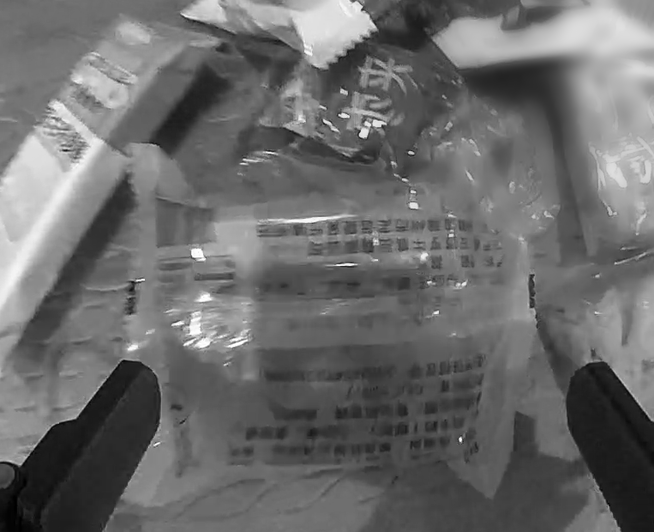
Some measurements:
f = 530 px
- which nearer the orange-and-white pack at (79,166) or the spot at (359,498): The orange-and-white pack at (79,166)
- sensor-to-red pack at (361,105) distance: 13.2 cm
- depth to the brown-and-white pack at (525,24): 14.5 cm
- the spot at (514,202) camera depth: 14.8 cm
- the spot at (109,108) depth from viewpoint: 13.7 cm
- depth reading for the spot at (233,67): 16.1 cm
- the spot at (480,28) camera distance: 14.8 cm
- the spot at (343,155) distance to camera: 13.4 cm
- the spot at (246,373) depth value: 12.7 cm
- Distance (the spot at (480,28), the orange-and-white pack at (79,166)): 12.8 cm
